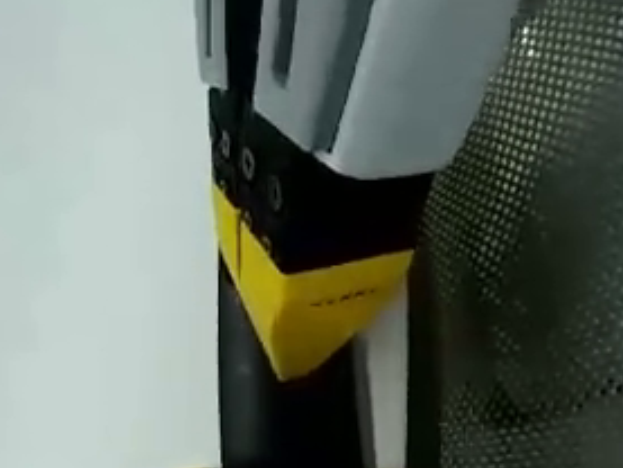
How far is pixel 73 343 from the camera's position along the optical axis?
14.3 centimetres

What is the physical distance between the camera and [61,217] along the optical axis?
0.539 ft

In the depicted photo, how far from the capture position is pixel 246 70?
0.084 metres

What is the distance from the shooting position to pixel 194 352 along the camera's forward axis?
143 mm

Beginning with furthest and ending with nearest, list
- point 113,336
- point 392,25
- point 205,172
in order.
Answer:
point 205,172 > point 113,336 > point 392,25

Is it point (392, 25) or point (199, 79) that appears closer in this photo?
point (392, 25)

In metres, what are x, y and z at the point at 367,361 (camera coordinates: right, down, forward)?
(0.017, 0.038, 0.137)

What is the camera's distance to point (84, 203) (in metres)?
0.167

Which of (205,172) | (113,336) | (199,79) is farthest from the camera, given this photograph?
(199,79)

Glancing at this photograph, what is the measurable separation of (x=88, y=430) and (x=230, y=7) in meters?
0.128

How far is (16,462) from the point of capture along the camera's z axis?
12.2 centimetres

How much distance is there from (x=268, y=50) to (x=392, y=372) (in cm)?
10.7

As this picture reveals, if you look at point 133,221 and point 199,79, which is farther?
point 199,79

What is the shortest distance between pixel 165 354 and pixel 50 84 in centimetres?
14.7

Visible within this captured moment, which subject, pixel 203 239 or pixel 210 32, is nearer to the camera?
pixel 210 32

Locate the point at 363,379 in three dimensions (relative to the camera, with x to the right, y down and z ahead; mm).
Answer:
(14, 40, 126)

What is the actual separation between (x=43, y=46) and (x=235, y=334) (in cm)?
20.2

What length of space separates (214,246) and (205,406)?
0.176 feet

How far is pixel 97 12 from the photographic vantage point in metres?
0.223

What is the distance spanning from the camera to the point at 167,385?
0.138 m

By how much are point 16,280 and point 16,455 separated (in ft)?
0.212

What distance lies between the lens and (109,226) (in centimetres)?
16.3

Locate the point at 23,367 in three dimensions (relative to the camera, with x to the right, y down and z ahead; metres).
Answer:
(-0.099, 0.046, 0.138)
